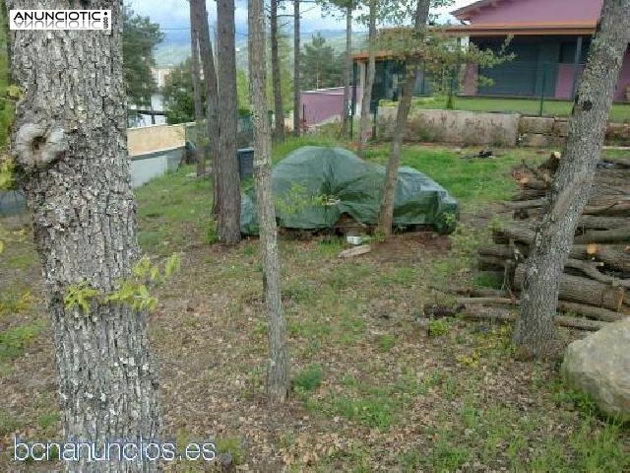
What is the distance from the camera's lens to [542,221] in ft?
16.8

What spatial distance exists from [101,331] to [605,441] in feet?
12.8

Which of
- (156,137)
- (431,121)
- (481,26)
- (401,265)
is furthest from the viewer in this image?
(156,137)

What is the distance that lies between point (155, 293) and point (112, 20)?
600 cm

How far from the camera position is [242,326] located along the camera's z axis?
6566 millimetres

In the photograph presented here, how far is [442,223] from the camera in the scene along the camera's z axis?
896 cm

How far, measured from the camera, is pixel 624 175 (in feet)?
30.4

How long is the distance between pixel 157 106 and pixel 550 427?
5195 cm

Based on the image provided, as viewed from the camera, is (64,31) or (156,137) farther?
(156,137)

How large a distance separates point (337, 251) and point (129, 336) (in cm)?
641

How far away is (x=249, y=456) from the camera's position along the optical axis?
435cm

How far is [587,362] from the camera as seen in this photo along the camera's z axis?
4.62 metres

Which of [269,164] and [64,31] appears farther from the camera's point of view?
[269,164]

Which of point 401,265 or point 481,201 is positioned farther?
point 481,201

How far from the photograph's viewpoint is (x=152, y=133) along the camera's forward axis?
28.4 m

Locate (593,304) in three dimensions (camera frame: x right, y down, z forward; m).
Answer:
(3.13, 0.77, 5.99)

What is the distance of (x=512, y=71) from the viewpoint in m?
19.1

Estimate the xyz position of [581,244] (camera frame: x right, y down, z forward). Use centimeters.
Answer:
(329, 10, 657)

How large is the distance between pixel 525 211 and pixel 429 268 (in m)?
1.82

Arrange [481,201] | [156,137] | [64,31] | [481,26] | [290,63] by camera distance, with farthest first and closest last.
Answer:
1. [290,63]
2. [156,137]
3. [481,26]
4. [481,201]
5. [64,31]

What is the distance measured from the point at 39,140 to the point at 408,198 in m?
7.43

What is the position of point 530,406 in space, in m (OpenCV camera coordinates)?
(1.91, 1.51, 4.74)

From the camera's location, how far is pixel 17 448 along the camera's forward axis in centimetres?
464
